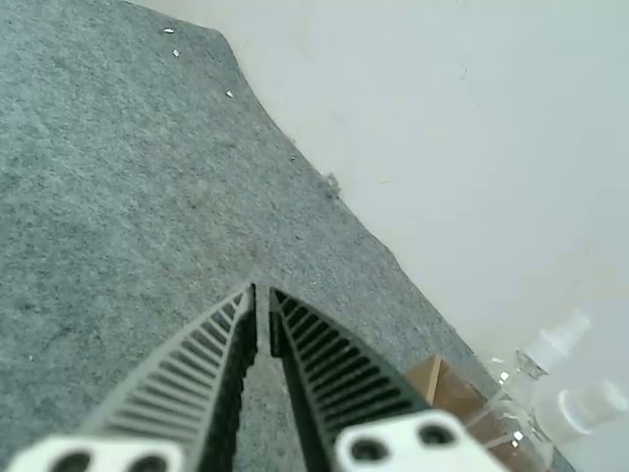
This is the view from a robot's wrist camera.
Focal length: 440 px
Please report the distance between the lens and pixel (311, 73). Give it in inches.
Roughly 20.7 inches.

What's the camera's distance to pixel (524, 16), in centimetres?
Roughly 39.7 centimetres.

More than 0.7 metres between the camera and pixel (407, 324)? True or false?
False.

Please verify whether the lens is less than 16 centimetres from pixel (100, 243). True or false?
False.

